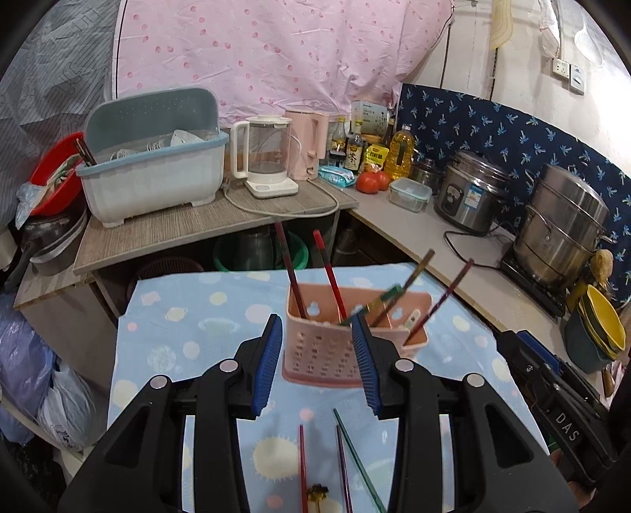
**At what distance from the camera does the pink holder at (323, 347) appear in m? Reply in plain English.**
It's 0.267m away.

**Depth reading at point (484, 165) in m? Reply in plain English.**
Roughly 0.613m.

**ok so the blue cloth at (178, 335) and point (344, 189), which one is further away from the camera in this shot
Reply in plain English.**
That's point (344, 189).

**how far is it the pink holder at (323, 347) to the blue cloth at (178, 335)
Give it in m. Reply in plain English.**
approx 0.254m

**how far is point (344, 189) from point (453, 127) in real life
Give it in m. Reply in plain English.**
0.636m

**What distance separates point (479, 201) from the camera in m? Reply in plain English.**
It's roughly 0.667m from the lens.

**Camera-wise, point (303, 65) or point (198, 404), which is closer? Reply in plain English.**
point (198, 404)

